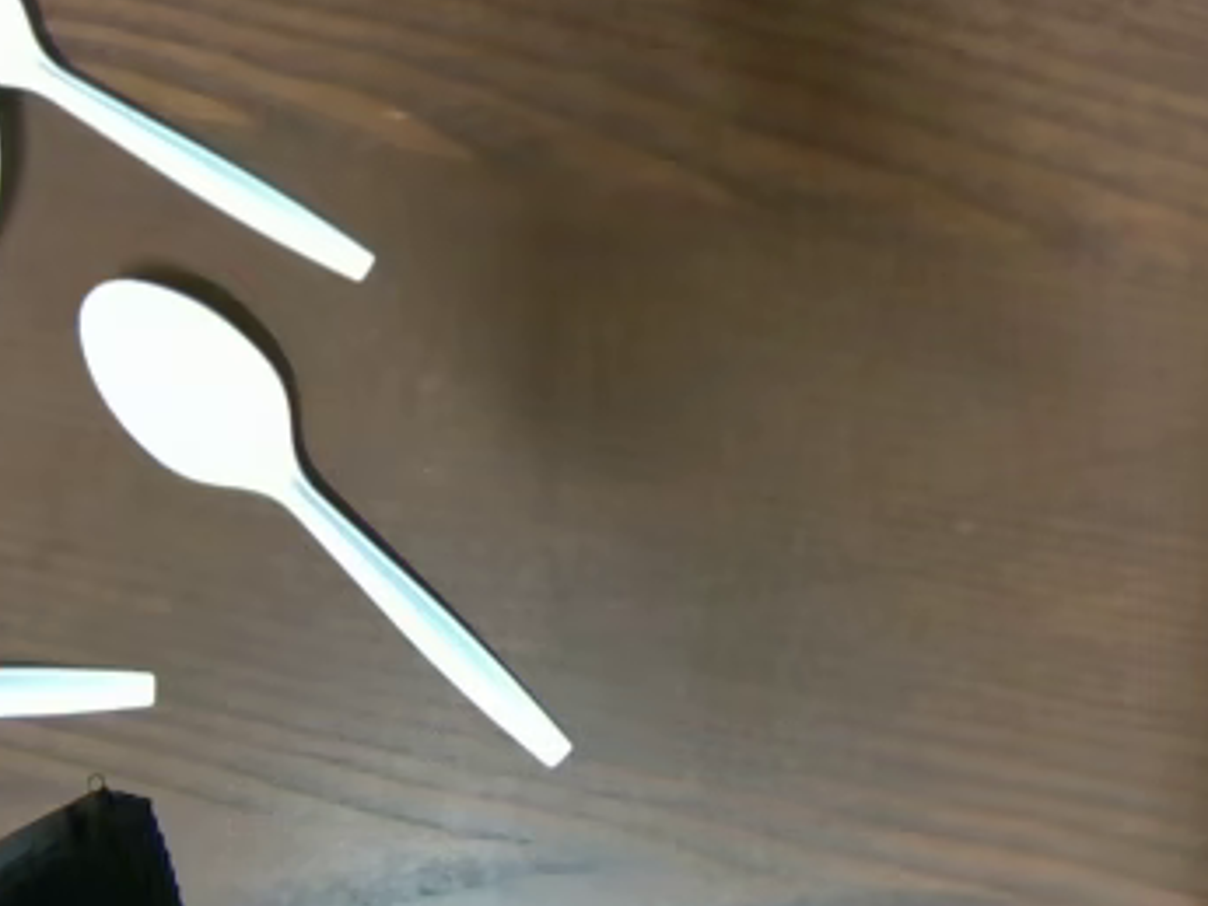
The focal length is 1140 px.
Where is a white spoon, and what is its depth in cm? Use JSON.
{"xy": [180, 372], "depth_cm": 29.7}
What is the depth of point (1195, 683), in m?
0.316
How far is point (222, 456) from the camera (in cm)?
29.8
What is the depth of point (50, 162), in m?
0.304
